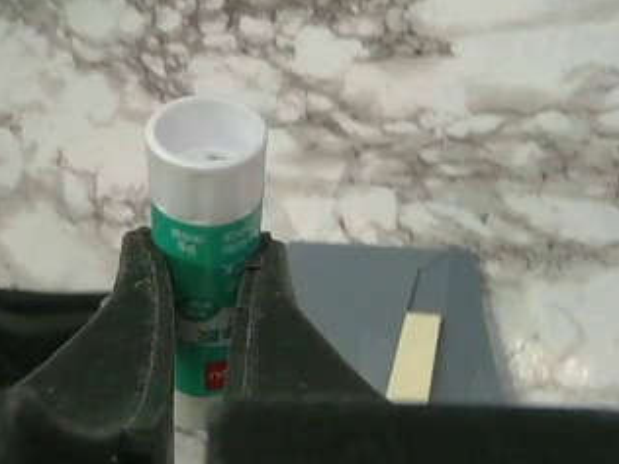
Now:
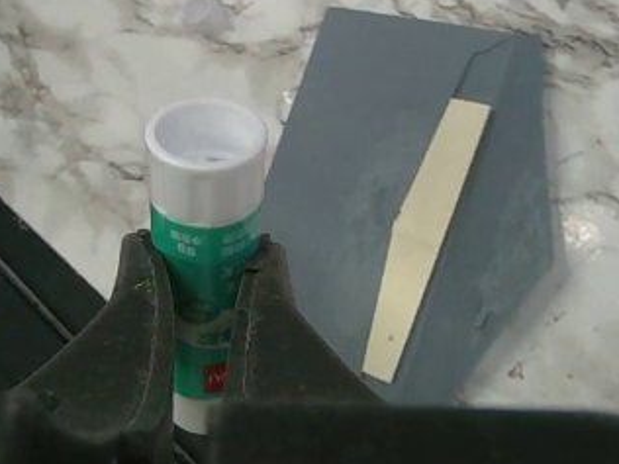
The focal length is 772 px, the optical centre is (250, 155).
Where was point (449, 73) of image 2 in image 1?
[401, 290]
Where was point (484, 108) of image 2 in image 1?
[436, 318]
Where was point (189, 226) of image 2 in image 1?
moved
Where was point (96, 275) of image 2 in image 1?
out of view
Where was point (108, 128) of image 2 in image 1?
hidden
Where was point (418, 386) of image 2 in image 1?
out of view
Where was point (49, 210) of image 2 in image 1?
hidden
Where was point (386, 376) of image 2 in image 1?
out of view
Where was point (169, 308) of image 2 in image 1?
on the gripper
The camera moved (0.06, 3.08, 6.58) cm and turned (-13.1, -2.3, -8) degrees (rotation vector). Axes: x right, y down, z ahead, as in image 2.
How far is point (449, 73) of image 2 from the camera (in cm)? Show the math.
Match in image 1: (401, 290)
Lens distortion: small
Without the rotation = (401, 290) rotated by (13.1, 2.3, 8) degrees = (423, 135)
Parallax in y = 135 - 73 = 62 px
Pixels from centre = 135 - 155 = -20 px
Depth = (focal length * move down - pixels from centre * move ahead) / parallax = (772 * 3.08 - (-20) * 6.58) / 62 = (2377.76 - (-131.6)) / 62 = 2509.36 / 62 = 40.5 cm
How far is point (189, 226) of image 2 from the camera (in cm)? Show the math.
Match in image 1: it moved, so can't triangulate
Depth ~ 12.3 cm
